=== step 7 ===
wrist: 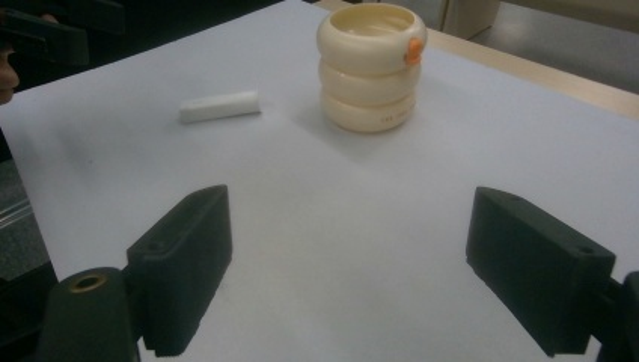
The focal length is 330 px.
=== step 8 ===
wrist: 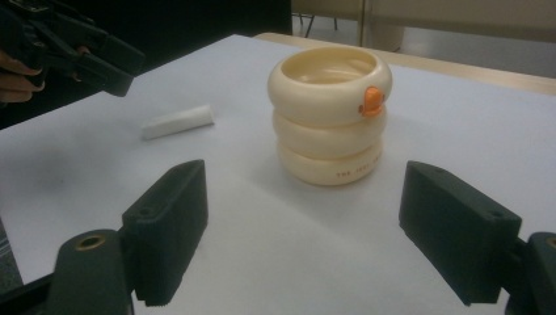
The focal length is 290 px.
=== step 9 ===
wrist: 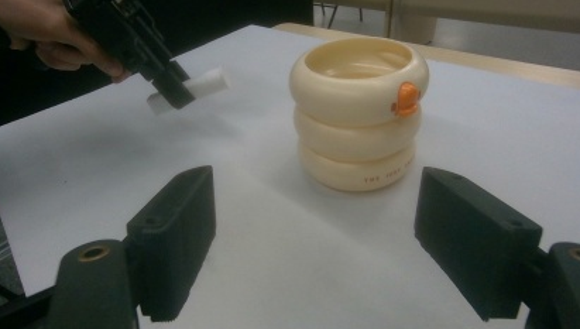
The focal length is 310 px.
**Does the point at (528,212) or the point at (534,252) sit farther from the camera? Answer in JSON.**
{"estimate": "point at (528,212)"}

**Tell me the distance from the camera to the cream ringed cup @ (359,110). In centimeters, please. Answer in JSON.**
{"estimate_cm": 20.3}

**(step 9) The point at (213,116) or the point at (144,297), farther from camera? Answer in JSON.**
{"estimate": "point at (213,116)"}

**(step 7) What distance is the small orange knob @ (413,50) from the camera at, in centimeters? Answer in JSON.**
{"estimate_cm": 28.3}

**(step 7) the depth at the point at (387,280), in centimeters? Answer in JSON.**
{"estimate_cm": 23.4}

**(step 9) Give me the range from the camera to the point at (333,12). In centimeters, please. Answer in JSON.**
{"estimate_cm": 263.9}

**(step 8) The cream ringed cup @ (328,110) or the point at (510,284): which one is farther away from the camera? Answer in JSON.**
{"estimate": "cream ringed cup @ (328,110)"}

